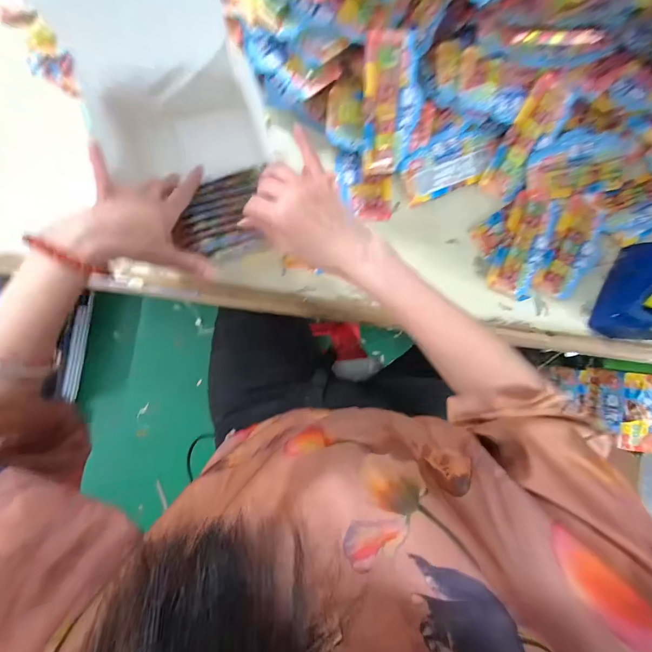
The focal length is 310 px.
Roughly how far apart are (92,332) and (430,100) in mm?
1094

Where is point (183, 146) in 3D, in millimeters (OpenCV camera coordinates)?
(-198, -248, 422)

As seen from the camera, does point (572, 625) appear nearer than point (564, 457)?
Yes

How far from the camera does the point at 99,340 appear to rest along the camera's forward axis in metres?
0.980

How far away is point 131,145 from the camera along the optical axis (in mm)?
394

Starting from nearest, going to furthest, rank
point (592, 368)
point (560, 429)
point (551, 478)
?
1. point (551, 478)
2. point (560, 429)
3. point (592, 368)

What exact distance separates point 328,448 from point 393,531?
0.082m

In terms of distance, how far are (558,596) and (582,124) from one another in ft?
1.864

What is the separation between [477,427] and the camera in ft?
0.960

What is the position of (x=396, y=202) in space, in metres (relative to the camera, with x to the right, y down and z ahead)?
(0.102, -0.181, 0.446)

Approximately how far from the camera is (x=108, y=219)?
260 mm

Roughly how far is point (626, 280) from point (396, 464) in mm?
474

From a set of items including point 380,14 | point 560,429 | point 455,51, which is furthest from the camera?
point 455,51

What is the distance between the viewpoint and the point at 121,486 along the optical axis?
0.969 m

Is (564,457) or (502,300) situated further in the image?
(502,300)

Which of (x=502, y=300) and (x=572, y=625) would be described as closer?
(x=572, y=625)

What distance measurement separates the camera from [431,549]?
0.591 feet

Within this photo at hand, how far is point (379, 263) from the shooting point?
0.287m

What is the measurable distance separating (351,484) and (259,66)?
0.476 m

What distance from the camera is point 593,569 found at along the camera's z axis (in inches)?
6.45

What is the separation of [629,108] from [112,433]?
1405mm

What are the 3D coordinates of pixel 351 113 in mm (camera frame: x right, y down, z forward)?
(33, -276, 397)

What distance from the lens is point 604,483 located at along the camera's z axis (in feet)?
0.697
